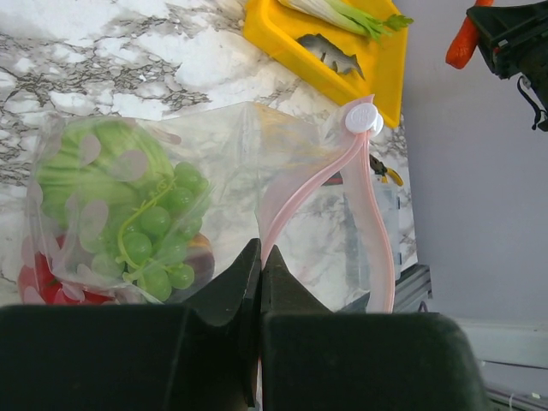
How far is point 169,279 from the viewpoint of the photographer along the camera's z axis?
0.242 metres

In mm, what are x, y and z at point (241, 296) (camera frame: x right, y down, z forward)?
(-9, 22, 85)

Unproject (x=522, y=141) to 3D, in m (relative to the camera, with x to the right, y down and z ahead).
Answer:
(0.509, -0.140, 0.685)

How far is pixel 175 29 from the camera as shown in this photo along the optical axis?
0.415m

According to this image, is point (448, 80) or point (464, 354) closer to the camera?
point (464, 354)

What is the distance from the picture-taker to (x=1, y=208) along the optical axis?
11.74 inches

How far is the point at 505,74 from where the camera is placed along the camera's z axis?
0.477 metres

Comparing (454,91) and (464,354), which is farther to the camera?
(454,91)

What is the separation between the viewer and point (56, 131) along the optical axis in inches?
12.54

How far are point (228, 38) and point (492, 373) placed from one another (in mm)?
882

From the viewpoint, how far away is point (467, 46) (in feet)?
1.584

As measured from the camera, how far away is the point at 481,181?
29.63 inches

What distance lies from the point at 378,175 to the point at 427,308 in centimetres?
41.8

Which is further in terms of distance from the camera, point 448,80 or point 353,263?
point 448,80

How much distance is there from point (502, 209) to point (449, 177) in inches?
5.12

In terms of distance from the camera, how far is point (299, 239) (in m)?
0.560

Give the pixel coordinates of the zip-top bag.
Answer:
(258, 145)

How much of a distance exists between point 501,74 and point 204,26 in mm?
425
